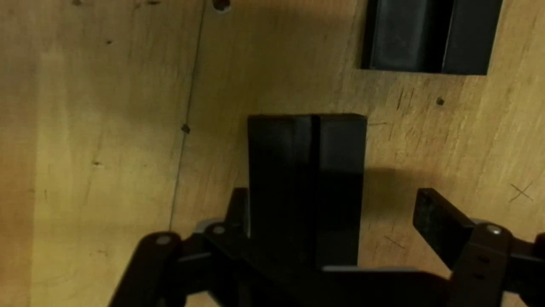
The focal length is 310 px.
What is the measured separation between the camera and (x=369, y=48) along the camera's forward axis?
16.1 cm

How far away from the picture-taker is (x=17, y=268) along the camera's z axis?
0.610 feet

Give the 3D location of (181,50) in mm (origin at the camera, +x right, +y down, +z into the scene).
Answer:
(-48, -55, 162)

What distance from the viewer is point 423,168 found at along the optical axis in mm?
188

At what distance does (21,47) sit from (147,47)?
0.202ft

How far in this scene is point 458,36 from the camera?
0.154 metres

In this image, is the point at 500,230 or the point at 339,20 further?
the point at 339,20

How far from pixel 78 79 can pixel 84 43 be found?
18 millimetres

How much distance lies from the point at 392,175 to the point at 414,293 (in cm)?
11.0

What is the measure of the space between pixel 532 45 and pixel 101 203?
0.259 meters

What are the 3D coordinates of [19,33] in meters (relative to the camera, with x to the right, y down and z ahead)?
(-0.126, -0.061, 0.155)

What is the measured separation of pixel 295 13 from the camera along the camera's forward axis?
0.162 metres

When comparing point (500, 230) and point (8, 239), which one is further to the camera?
point (8, 239)

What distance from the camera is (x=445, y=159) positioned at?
18.8 centimetres

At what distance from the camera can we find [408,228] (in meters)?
0.198

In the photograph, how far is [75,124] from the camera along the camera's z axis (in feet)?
0.550

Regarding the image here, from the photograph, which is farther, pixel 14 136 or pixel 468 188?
pixel 468 188

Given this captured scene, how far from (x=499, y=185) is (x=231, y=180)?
6.52 inches

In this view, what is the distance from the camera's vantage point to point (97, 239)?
7.29 inches

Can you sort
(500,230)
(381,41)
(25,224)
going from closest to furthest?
(500,230) < (381,41) < (25,224)

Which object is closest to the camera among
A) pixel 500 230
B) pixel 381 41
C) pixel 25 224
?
pixel 500 230

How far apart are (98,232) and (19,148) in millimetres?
62

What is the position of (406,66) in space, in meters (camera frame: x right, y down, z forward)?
(0.069, -0.046, 0.163)
